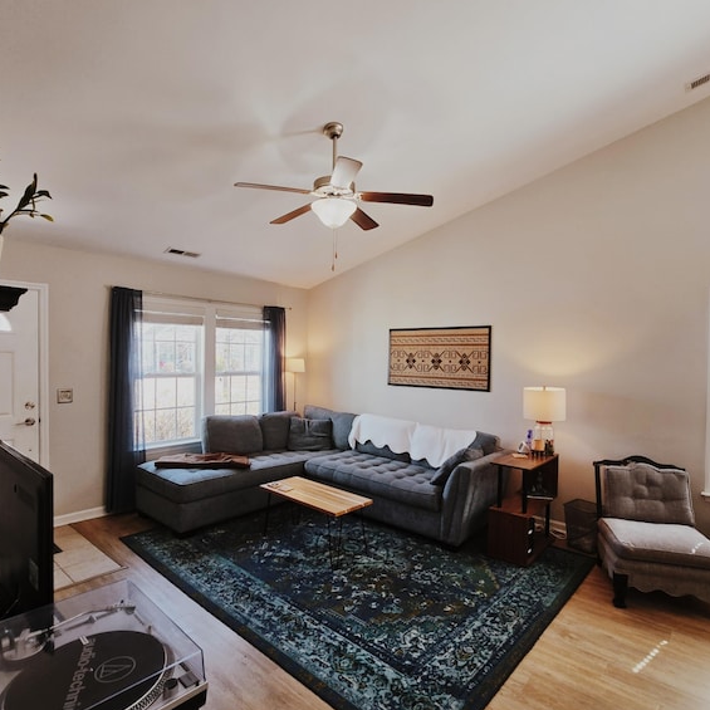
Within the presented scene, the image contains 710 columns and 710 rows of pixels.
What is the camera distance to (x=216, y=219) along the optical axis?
391 centimetres

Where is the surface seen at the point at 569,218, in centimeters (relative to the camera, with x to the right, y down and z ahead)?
(187, -119, 393)

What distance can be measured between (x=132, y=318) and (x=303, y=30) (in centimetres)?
305

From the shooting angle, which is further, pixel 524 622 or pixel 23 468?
pixel 524 622

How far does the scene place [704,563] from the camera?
259 centimetres

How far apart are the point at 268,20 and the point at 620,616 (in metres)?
3.78

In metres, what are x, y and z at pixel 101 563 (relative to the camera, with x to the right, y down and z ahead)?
(-1.87, 1.54, 3.20)

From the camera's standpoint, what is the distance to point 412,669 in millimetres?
2122

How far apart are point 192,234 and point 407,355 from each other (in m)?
2.52

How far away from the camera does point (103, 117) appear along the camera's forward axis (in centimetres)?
252

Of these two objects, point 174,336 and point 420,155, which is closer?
point 420,155

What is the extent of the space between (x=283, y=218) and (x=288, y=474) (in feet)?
8.48

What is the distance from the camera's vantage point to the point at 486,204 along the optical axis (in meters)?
4.46

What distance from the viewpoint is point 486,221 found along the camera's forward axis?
175 inches

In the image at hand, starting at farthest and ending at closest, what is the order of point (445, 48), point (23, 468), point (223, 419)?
point (223, 419)
point (445, 48)
point (23, 468)

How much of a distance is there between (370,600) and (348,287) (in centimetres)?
380

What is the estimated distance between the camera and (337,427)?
207 inches

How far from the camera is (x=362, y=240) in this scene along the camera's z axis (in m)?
4.87

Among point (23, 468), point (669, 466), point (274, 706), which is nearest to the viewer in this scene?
point (23, 468)

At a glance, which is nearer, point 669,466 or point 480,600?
point 480,600

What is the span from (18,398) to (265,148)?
2911 millimetres

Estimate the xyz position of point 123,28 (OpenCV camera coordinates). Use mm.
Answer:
(-1034, -1455, 2036)

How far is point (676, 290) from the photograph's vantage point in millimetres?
3417
